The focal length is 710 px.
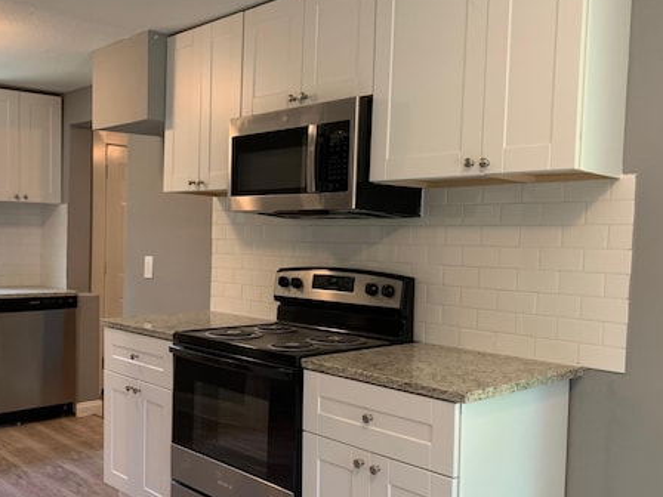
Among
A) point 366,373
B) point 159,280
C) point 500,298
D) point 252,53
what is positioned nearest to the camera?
point 366,373

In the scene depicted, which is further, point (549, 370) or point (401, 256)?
point (401, 256)

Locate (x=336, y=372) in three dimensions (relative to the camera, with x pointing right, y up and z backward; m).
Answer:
(0.02, -0.38, -2.18)

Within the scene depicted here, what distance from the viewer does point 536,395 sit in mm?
2185

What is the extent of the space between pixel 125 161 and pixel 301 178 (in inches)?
124

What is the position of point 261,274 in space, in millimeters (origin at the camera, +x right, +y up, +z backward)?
(-340, -126, -3398)

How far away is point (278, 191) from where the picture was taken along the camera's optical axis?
276 cm

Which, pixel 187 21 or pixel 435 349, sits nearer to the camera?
pixel 435 349

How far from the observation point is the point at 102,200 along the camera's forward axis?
17.3 ft

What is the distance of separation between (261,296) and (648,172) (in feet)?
5.91

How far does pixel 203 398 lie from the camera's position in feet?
8.72

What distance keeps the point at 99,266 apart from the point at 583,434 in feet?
13.3

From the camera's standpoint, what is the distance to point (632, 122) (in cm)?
225

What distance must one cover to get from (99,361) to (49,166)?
4.73 feet

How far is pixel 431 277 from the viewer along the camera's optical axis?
2.73 meters

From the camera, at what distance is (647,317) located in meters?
2.21

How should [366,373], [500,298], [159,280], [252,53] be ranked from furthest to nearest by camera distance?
[159,280] > [252,53] > [500,298] > [366,373]

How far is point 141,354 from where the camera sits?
2979 mm

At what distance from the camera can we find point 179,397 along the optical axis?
276 centimetres

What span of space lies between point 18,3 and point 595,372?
2757mm

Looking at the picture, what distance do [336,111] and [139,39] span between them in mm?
1430

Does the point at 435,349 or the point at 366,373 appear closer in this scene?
the point at 366,373

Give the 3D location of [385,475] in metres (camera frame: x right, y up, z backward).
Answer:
(0.16, -0.66, -2.04)
